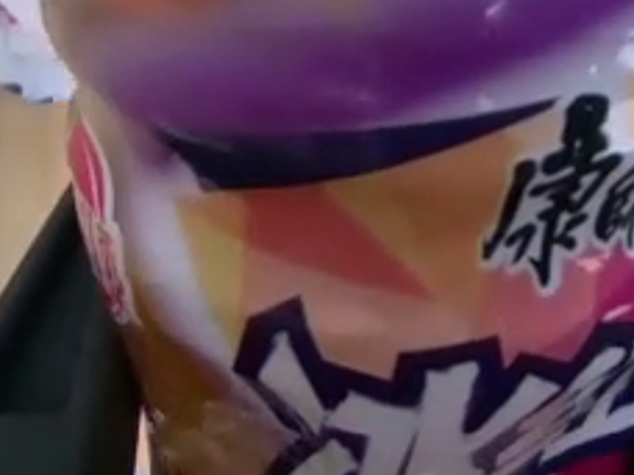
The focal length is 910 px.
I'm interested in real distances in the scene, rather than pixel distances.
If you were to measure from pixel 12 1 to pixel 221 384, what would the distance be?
0.224 meters

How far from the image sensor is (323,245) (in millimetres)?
66

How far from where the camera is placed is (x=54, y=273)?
0.095 meters

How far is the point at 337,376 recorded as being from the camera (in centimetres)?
7.2

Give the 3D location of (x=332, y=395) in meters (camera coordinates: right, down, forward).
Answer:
(0.001, 0.012, 0.073)

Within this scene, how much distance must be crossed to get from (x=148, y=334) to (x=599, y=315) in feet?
0.123

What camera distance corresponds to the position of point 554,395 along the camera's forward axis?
0.076 meters

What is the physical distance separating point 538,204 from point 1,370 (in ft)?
0.170

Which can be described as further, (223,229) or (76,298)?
(76,298)

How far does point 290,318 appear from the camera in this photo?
7.0 centimetres

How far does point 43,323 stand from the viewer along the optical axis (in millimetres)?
91

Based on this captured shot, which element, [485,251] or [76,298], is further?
[76,298]

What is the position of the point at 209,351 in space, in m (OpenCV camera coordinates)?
(-0.009, 0.009, 0.075)

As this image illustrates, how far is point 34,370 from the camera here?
8.7 centimetres

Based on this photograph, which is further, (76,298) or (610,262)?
(76,298)

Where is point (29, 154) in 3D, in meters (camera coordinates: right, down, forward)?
(-0.107, -0.031, 0.338)

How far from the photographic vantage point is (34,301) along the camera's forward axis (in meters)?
0.092

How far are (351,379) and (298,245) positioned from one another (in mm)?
13

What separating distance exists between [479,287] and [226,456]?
0.030m

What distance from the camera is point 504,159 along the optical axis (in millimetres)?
62

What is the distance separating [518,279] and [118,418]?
0.137 feet
